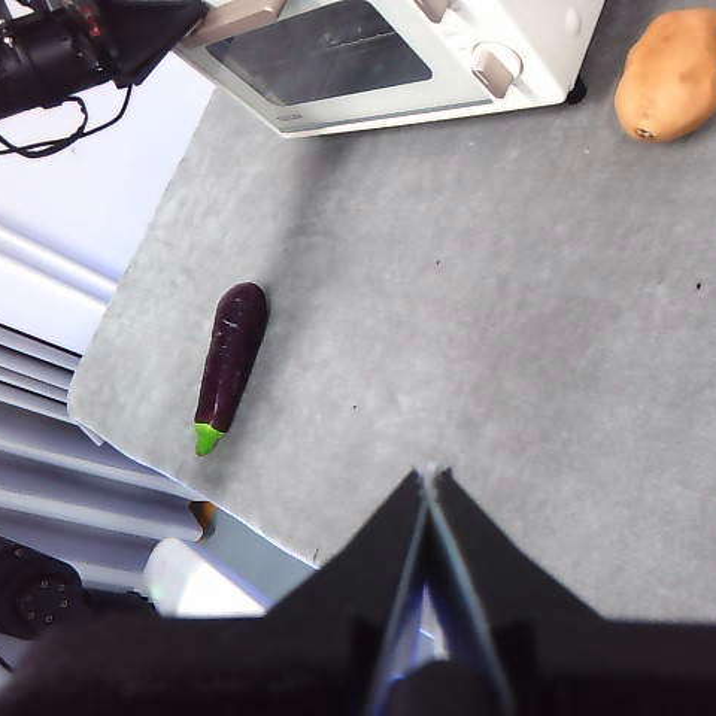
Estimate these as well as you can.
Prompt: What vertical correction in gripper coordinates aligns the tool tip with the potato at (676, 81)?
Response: 79 mm up

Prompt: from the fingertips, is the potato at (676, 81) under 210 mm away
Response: Nope

